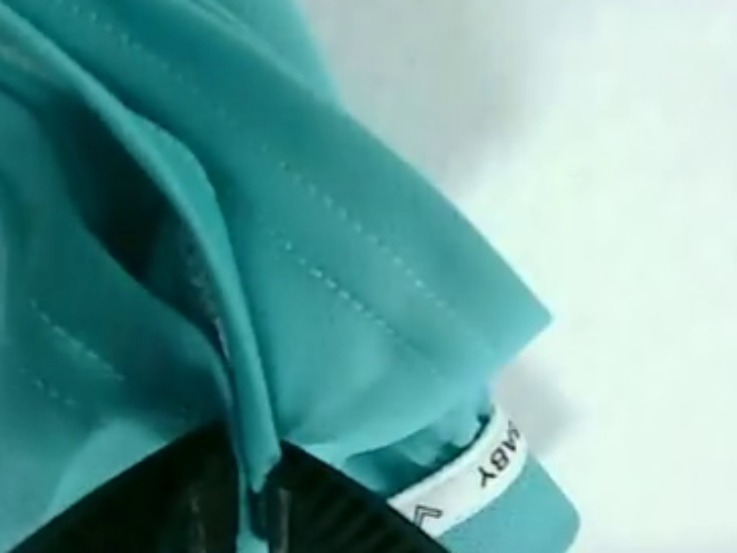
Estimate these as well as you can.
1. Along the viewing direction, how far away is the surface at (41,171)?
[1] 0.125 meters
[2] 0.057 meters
1
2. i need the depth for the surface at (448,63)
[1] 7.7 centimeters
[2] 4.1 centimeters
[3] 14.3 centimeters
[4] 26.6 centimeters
3
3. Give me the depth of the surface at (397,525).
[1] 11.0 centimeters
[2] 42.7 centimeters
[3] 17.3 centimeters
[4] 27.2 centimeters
1
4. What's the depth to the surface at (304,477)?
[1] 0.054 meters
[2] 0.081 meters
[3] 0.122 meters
3
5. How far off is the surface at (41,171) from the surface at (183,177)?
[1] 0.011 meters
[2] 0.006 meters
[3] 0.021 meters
3
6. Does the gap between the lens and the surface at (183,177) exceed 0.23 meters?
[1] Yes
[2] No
2
